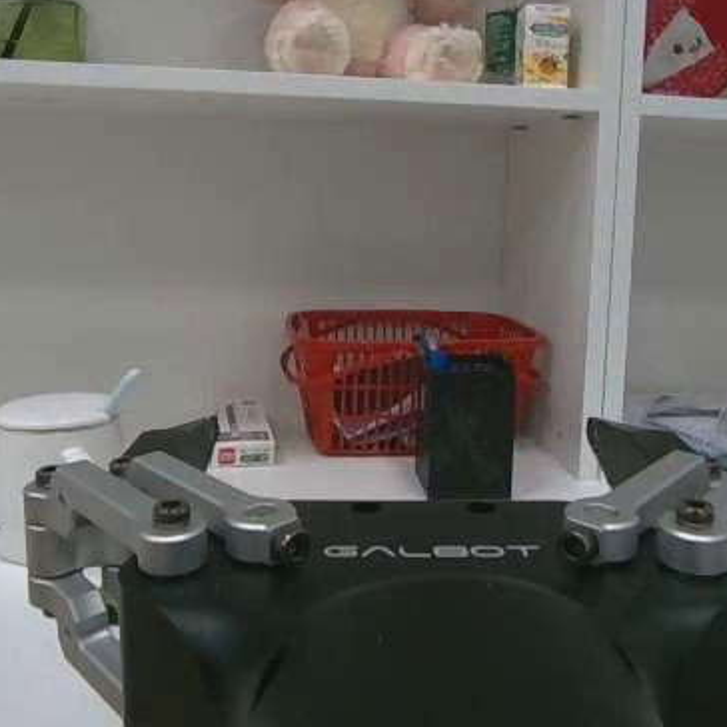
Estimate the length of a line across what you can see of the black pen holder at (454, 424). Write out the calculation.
Actual size ≈ 7.6 cm
Opposite edges: (420, 423), (513, 428)
Size in the image = √((513 - 420)² + (428 - 423)²) = 93 px
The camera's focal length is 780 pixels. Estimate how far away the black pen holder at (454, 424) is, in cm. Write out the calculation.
Depth = focal length · actual size / size in the image = 780 · 7.6 / 93 = 63.7 cm
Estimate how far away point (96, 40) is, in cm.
82.3
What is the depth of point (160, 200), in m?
0.84
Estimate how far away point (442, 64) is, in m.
0.68
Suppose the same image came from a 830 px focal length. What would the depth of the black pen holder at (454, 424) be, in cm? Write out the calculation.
Depth = focal length · actual size / size in the image = 830 · 7.6 / 93 = 67.8 cm
